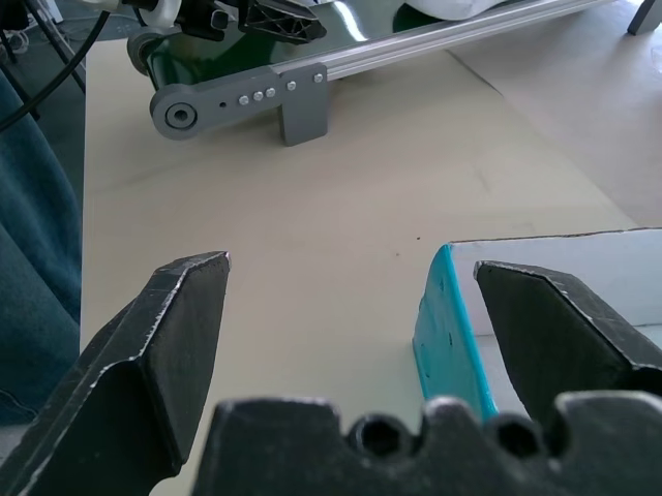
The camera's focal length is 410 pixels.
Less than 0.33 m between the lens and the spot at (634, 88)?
no

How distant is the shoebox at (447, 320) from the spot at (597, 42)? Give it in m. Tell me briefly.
The estimated distance from the shoebox at (447, 320) to the spot at (597, 42) is 0.504 m.

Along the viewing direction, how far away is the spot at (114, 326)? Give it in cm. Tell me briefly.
The spot at (114, 326) has a depth from the camera of 6.4 cm.

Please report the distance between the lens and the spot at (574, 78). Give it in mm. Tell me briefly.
Along the camera's viewing axis, the spot at (574, 78) is 438 mm out.

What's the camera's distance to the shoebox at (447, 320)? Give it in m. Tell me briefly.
The shoebox at (447, 320) has a depth from the camera of 0.165 m.

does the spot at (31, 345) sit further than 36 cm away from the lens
yes

